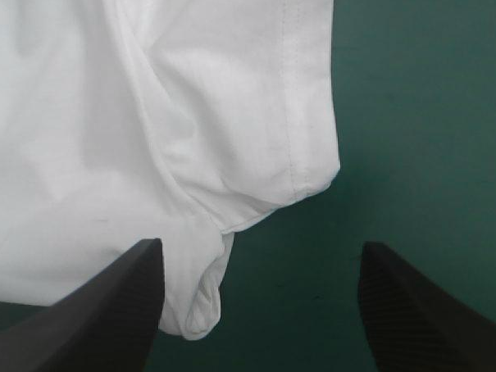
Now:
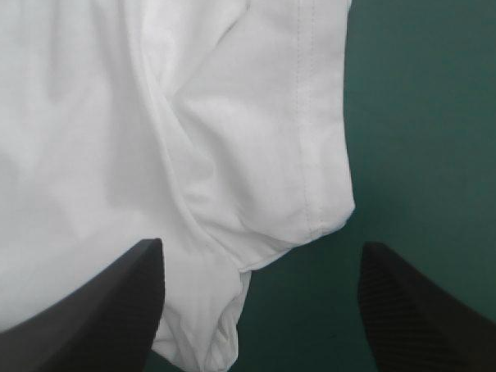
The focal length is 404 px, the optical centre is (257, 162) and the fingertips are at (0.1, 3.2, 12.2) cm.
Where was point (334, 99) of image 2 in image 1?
[321, 53]
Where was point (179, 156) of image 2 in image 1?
[158, 114]
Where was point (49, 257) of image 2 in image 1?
[24, 220]
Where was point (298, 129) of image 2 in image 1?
[284, 85]
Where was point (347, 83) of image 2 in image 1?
[334, 34]
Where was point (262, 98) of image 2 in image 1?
[245, 52]
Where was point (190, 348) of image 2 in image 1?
[170, 309]
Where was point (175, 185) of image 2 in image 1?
[153, 144]
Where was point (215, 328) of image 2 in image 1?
[196, 290]
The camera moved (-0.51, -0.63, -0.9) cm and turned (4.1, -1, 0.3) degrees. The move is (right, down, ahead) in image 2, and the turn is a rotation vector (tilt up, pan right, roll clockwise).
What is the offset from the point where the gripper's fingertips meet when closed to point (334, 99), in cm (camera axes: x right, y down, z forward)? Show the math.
Same point in image 1: (321, 53)
Lens distortion: small
Corrected for the turn = (321, 53) rotated by (-4.1, 1, -0.3) degrees = (327, 83)
Parallax in y = 83 - 99 = -16 px
Pixels from centre = 83 - 162 = -79 px
Depth = (focal length * move down - pixels from centre * move ahead) / parallax = (404 * (-0.63) - (-79) * (-0.9)) / (-16) = (-254.52 - 71.1) / (-16) = -325.62 / (-16) = 20.4 cm
Right of the camera = (x - centre x) * depth / focal length = (334 - 257) * 20.4 / 404 = 3.9 cm
Down from the camera = (y - centre y) * depth / focal length = (99 - 162) * 20.4 / 404 = -3.2 cm
From the fingertips = (right, down, depth) - fingertips = (3.9, -3.2, 20.4) - (0.1, 3.2, 12.2) = (3.8, -6.4, 8.2) cm
Between the fingers? no
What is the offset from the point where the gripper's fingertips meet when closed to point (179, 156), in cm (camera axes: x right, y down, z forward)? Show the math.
Same point in image 1: (158, 114)
Lens distortion: small
Corrected for the turn = (158, 114) rotated by (-4.1, 1, -0.3) degrees = (166, 144)
Parallax in x = 166 - 179 = -13 px
Pixels from centre = 166 - 257 = -91 px
Depth = (focal length * move right - pixels from centre * move ahead) / parallax = (404 * (-0.51) - (-91) * (-0.9)) / (-13) = (-206.04 - 81.9) / (-13) = -287.94 / (-13) = 22.1 cm
Right of the camera = (x - centre x) * depth / focal length = (179 - 257) * 22.1 / 404 = -4.3 cm
Down from the camera = (y - centre y) * depth / focal length = (156 - 162) * 22.1 / 404 = -0.3 cm
From the fingertips = (right, down, depth) - fingertips = (-4.3, -0.3, 22.1) - (0.1, 3.2, 12.2) = (-4.4, -3.5, 9.9) cm
Between the fingers? no
